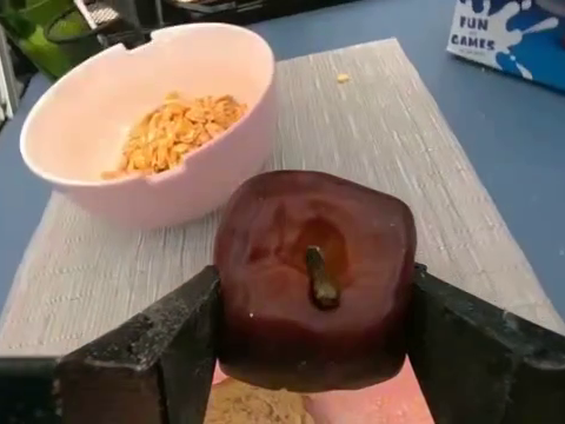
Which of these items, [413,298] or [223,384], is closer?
[413,298]

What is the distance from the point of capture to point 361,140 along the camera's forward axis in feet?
1.051

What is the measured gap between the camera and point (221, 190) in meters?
0.239

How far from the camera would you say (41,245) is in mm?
308

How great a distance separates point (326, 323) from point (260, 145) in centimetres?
17.0

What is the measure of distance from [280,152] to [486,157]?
16.0 centimetres

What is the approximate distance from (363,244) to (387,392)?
0.438 feet

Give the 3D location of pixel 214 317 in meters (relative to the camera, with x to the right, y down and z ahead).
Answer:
(-0.016, 0.025, 0.089)

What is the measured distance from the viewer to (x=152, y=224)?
0.247m

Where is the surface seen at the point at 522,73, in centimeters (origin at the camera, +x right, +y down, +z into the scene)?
(20.1, -11.6, 32.4)

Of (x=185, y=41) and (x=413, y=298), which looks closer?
(x=413, y=298)

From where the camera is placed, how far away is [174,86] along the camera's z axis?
0.334m

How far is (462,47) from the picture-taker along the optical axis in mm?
354

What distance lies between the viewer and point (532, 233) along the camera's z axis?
242 millimetres

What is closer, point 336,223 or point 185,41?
point 336,223

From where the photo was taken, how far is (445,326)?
7.8cm

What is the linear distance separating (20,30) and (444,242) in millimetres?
458

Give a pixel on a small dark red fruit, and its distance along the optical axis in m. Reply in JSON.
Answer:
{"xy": [317, 277], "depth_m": 0.093}
